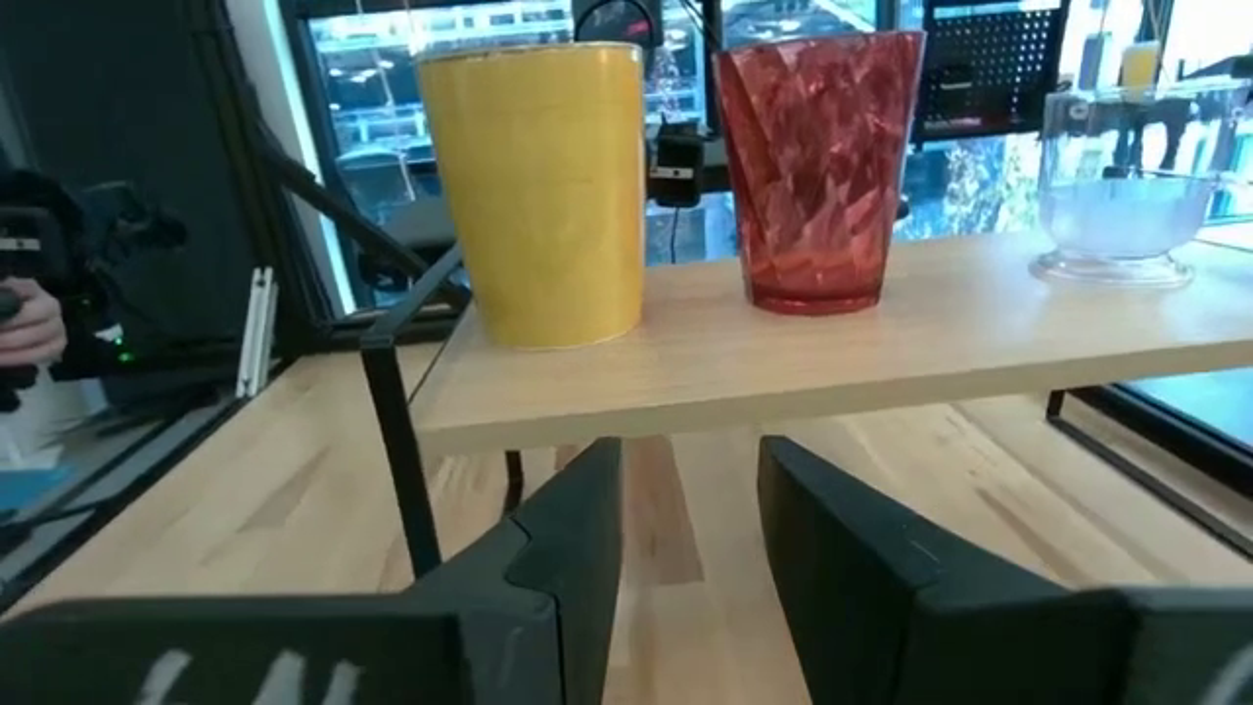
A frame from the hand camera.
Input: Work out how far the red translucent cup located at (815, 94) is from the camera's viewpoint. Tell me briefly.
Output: Close to 0.257m.
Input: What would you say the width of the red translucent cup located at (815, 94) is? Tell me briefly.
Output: 0.073m, roughly.
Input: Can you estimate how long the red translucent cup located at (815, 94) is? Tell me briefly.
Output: It's about 0.116m long.
